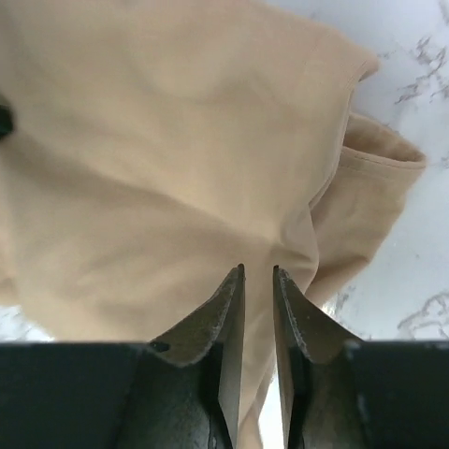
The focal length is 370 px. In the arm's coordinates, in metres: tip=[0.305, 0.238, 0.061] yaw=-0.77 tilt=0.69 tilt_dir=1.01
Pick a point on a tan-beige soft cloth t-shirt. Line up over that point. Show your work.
Tan-beige soft cloth t-shirt: at (176, 154)
Going straight down, the gripper lands at: (266, 260)
Gap right in the image ≈ -0.043 m
Gap up in the image ≈ 0.049 m
Image right, in the arm's axes = (cos(yaw), sin(yaw)) = (cos(-0.77), sin(-0.77)) = (0.718, -0.696)
Image up, in the arm's axes = (-sin(yaw), cos(yaw)) = (0.696, 0.718)
Move = gap right · image right + gap up · image up = -0.043 · (0.718, -0.696) + 0.049 · (0.696, 0.718) = (0.003, 0.065) m
Target = tip + move = (0.305, 0.238) + (0.003, 0.065) = (0.308, 0.303) m
Length of the move = √(0.003² + 0.065²) = 0.065 m
Already lined up (within 0.02 m)? 0.065 ≥ 0.02, so no
